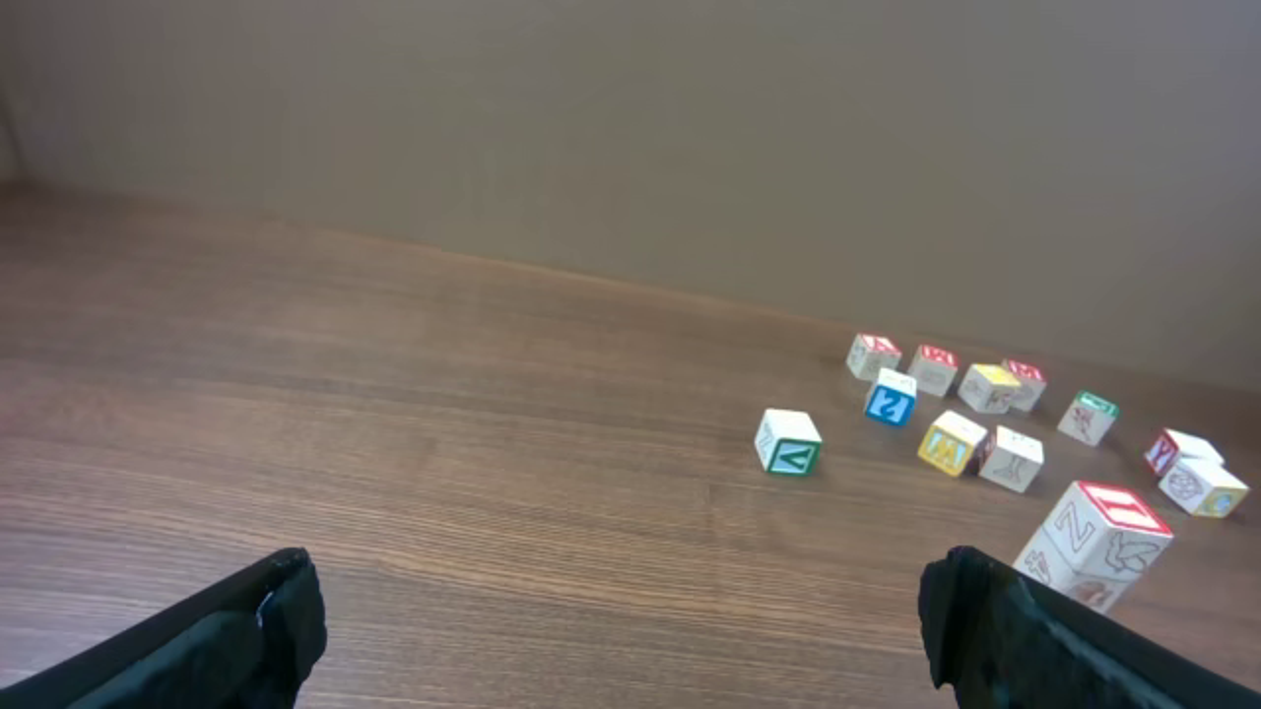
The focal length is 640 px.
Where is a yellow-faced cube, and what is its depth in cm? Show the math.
Position in the image: (952, 440)
Edge pixels: (937, 465), (965, 417)
Apparent size = sqrt((965 - 937)^2 + (465 - 417)^2) = 56 px
True size ≈ 3.8 cm
Distance from the camera = focal length * true size / apparent size = 640 * 3.8 / 56 = 43.4 cm
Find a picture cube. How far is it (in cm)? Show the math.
Position in the image: (785, 442)
Edge pixels: (755, 438), (820, 446)
Apparent size = sqrt((820 - 755)^2 + (446 - 438)^2) = 65 px
True size ≈ 4.1 cm
Distance from the camera = focal length * true size / apparent size = 640 * 4.1 / 65 = 40.4 cm
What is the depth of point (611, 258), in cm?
61.9
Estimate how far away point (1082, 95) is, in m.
0.530
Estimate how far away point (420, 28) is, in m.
0.520
